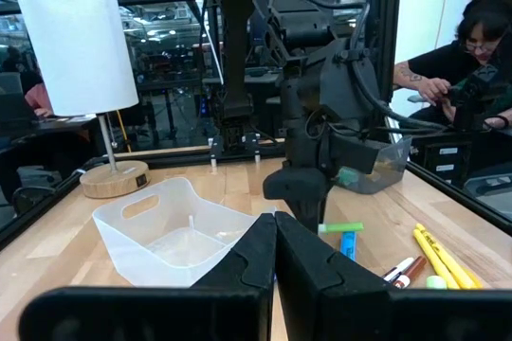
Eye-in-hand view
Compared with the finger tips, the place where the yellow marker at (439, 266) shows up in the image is lower.
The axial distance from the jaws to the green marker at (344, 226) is 26 centimetres.
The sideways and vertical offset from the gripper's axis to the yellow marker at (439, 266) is 20 centimetres to the right and 16 centimetres down.
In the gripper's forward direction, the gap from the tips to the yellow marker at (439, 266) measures 19 centimetres.
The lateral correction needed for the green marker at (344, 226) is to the right.
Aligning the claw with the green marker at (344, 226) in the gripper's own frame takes 12 centimetres to the right and 15 centimetres down.
